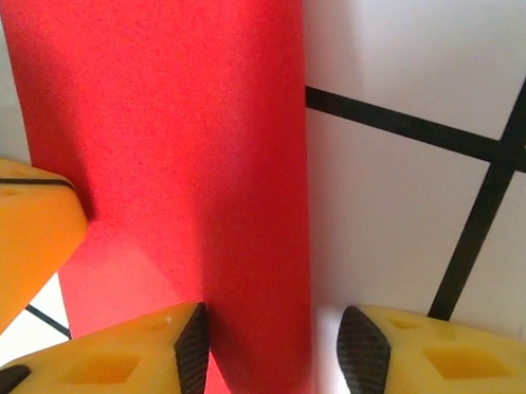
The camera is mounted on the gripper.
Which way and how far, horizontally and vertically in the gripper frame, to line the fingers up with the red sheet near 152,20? Left by 2.8 cm, up by 6.1 cm
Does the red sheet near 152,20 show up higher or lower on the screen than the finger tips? Higher
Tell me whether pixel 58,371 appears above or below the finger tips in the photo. Below
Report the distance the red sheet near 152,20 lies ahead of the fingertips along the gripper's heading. Roughly 2.5 cm
